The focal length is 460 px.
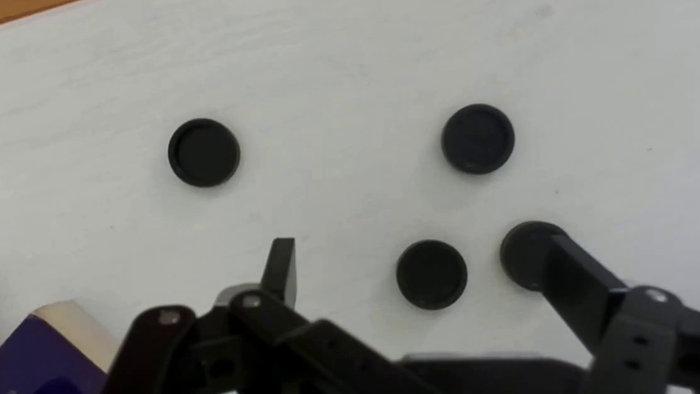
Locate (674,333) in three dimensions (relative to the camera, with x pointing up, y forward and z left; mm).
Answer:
(-28, 98, -67)

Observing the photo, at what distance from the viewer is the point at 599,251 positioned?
0.211m

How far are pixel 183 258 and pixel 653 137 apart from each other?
220 millimetres

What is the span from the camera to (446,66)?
21.0 cm

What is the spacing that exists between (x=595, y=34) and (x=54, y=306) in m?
0.264

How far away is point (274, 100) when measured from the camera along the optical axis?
0.694 feet

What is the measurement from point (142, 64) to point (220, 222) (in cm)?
8.2

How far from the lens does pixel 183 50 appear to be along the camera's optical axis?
0.211 meters

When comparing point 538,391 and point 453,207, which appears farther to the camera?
point 453,207

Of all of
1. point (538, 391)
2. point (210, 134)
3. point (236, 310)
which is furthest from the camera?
point (210, 134)

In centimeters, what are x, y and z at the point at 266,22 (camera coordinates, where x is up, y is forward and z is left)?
(8.0, 21.1, 3.8)

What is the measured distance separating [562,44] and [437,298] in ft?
0.415

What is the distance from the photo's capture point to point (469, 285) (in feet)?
0.697

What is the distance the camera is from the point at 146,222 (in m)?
0.213

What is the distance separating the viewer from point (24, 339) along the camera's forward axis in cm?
18.2

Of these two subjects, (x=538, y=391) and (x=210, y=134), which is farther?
(x=210, y=134)

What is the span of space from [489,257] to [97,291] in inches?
7.21

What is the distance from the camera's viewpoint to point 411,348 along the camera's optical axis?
0.214 meters

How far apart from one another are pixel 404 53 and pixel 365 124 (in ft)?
0.120

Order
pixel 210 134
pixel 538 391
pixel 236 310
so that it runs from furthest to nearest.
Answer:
pixel 210 134
pixel 236 310
pixel 538 391

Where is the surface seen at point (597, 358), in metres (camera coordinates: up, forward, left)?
(-0.031, 0.089, -0.047)

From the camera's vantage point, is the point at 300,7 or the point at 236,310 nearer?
the point at 236,310

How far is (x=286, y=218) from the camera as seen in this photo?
213mm
